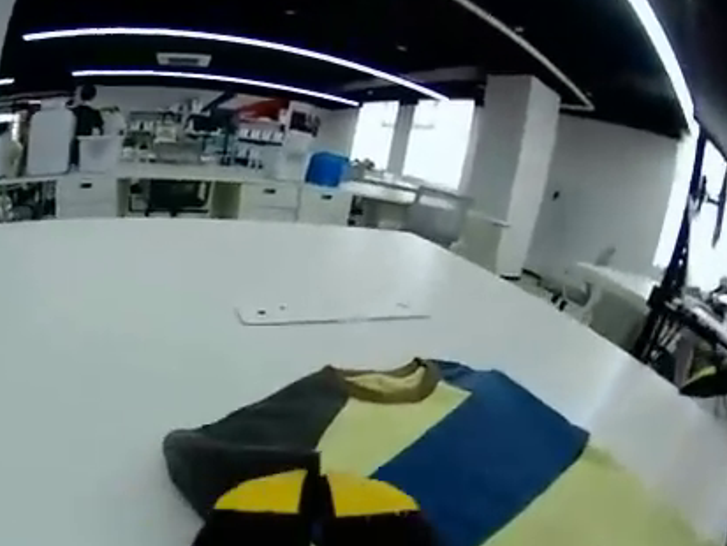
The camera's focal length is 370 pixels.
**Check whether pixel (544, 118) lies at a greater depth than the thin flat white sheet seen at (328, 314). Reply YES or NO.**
YES.

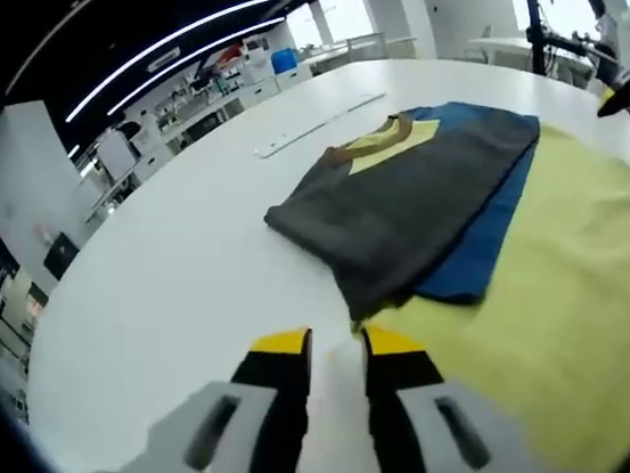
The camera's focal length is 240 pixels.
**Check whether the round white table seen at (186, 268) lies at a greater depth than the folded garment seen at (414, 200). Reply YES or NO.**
YES.

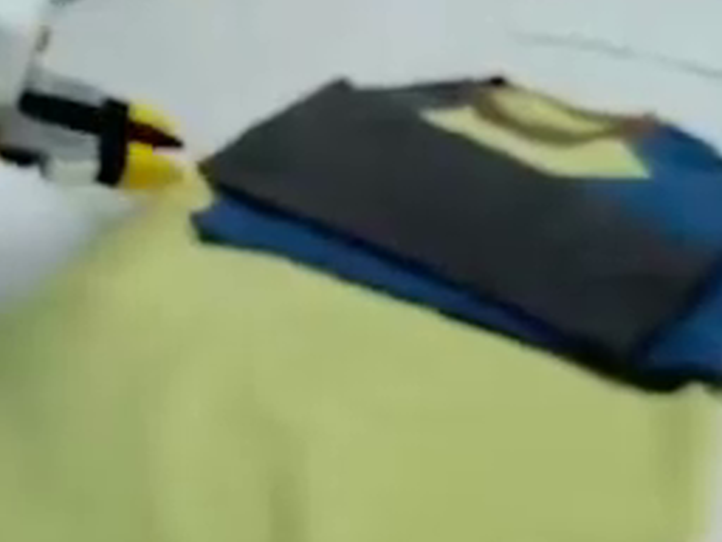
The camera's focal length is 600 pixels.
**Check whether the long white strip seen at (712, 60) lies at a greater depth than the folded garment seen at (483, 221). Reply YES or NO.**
YES.

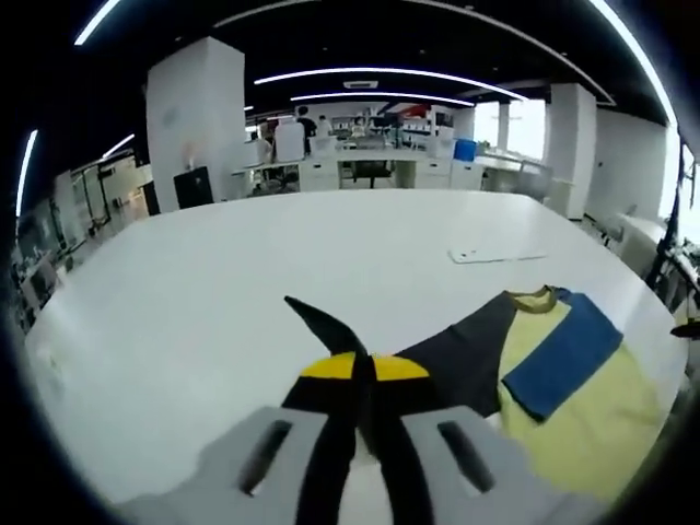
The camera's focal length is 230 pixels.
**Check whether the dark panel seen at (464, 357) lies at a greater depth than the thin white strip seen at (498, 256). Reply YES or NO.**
NO.

